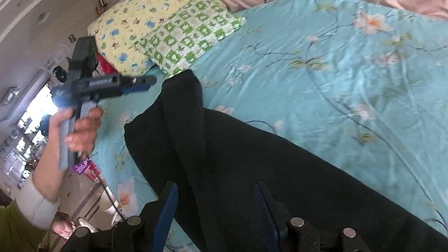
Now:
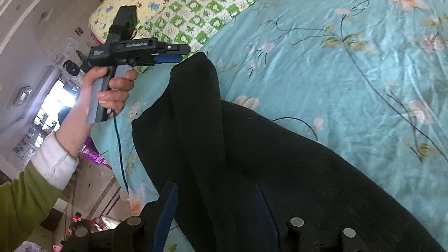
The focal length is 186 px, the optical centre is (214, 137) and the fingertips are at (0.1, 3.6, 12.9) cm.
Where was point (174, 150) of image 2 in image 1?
[164, 146]
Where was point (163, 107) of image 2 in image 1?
[153, 114]
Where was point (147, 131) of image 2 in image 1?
[138, 133]
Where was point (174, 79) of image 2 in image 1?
[165, 90]
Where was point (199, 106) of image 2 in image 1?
[186, 111]
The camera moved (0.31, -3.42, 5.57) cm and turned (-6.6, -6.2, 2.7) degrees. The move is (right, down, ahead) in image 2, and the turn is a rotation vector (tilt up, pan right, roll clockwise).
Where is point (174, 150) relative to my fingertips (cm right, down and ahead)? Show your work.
Same point in image 1: (164, 146)
Lens distortion: small
Corrected for the turn = (164, 146) rotated by (6.6, 6.2, -2.7) degrees = (185, 126)
Parallax in y = 126 − 150 = -24 px
Pixels from centre = 126 − 137 = -11 px
Depth = (focal length × move down − pixels from centre × move ahead) / parallax = (186 × (-3.42) − (-11) × 5.57) / (-24) = (-636.12 − (-61.27)) / (-24) = -574.85 / (-24) = 24.0 cm
Right of the camera = (x − centre x) × depth / focal length = (174 − 214) × 24.0 / 186 = -5.2 cm
Down from the camera = (y − centre y) × depth / focal length = (150 − 137) × 24.0 / 186 = 1.7 cm
From the fingertips = (right, down, depth) − fingertips = (-5.2, 1.7, 24.0) − (0.1, 3.6, 12.9) = (-5.3, -1.9, 11.1) cm
Between the fingers? no
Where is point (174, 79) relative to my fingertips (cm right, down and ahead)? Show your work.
Same point in image 1: (165, 90)
Lens distortion: small
Corrected for the turn = (165, 90) rotated by (6.6, 6.2, -2.7) degrees = (182, 70)
Parallax in y = 70 − 79 = -9 px, too small to triangulate
Estimated depth ≈ 31.3 cm
Right of the camera ≈ -7.2 cm
Down from the camera ≈ -10.3 cm
From the fingertips = (right, down, depth) − fingertips = (-7.2, -10.3, 31.3) − (0.1, 3.6, 12.9) = (-7.3, -13.9, 18.4) cm
Between the fingers? no
